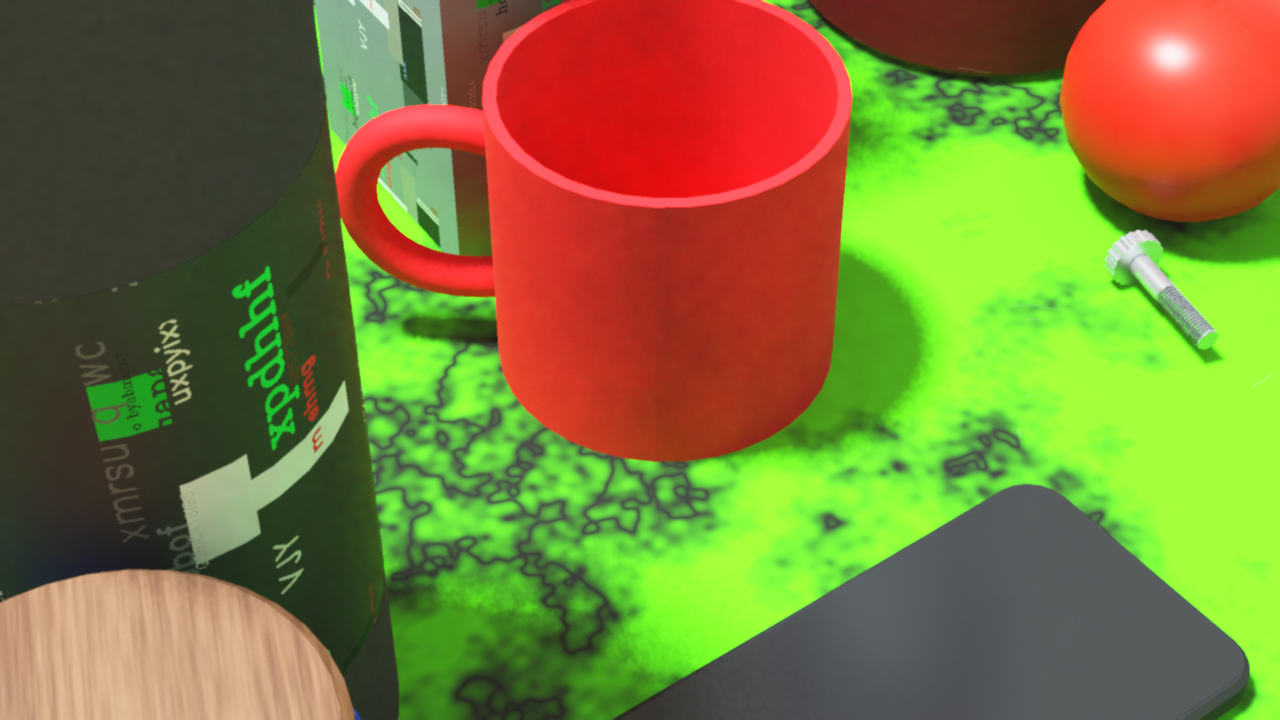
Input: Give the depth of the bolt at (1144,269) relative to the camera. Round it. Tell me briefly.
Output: Roughly 55 centimetres.
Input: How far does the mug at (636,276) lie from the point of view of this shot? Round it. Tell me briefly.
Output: It's 48 centimetres away.
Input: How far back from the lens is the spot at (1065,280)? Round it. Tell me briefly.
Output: The depth is 56 centimetres.
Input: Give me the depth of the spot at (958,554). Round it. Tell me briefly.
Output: Looks like 48 centimetres.
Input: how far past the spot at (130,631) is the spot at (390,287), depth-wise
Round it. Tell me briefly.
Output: Just about 21 centimetres.
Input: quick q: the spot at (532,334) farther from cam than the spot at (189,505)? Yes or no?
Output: yes
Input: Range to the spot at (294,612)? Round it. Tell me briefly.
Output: Estimated at 40 centimetres.
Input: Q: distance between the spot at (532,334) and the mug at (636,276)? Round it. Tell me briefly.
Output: Roughly 4 centimetres.
